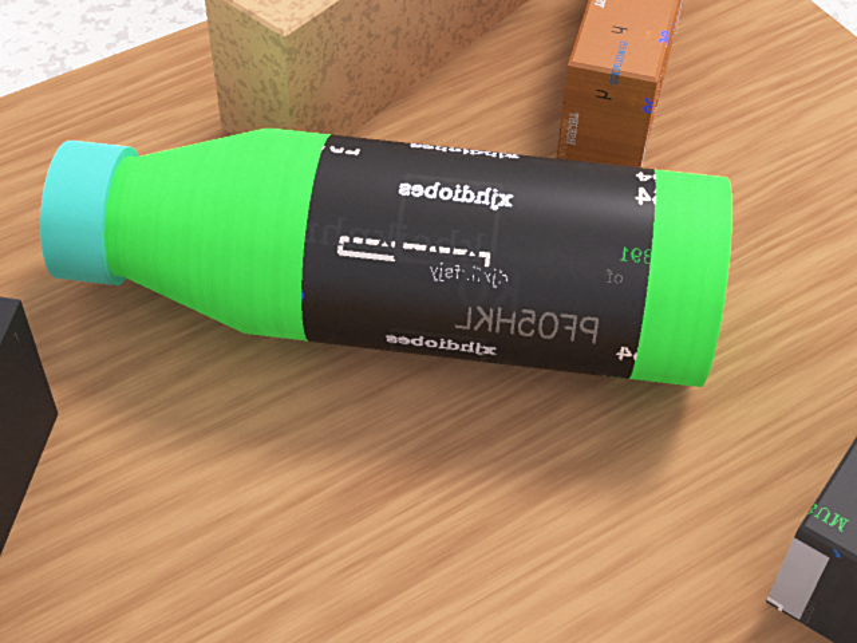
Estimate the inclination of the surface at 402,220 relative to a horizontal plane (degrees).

28

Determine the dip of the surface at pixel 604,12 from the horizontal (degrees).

0

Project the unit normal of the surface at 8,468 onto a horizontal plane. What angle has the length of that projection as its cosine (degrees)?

0

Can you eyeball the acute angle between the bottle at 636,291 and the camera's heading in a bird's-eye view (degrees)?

84

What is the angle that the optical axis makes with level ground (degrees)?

51

